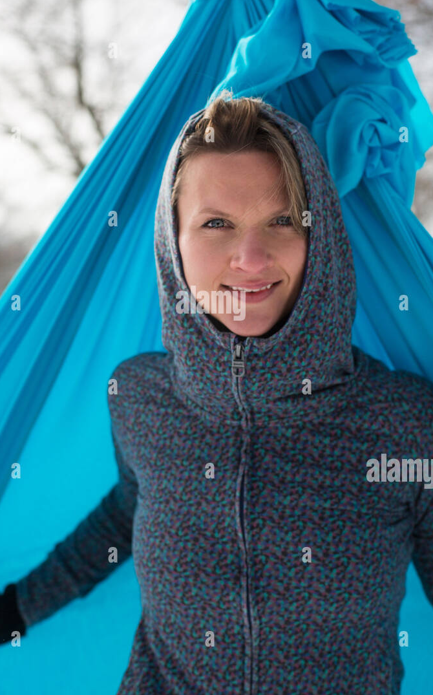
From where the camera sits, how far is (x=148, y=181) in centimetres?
119

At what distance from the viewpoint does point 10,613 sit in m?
1.15

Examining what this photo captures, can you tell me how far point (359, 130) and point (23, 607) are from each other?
0.89 m

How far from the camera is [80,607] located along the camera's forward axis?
48.5 inches

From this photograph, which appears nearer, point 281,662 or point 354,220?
point 281,662

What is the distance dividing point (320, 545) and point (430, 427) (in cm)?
21

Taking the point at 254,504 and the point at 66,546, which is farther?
the point at 66,546

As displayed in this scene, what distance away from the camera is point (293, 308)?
0.92m

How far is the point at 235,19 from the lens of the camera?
118cm

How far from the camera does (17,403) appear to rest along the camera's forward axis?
1.15 meters

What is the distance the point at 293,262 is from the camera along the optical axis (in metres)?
0.93

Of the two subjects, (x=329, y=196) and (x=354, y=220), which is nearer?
(x=329, y=196)

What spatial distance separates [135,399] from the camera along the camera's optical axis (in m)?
1.10

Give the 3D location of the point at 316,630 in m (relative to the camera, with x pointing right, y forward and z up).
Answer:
(0.12, 0.92, -0.35)

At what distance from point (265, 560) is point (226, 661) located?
0.46 ft

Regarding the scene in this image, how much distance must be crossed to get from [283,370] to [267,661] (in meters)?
0.37

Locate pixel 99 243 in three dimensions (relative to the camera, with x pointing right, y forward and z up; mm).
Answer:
(-186, 1160, 166)

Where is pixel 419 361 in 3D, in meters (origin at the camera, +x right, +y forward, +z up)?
(0.31, 1.11, -0.02)

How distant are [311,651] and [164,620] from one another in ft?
0.66

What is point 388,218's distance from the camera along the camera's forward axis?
1.09 meters

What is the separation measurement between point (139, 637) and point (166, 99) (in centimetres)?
82
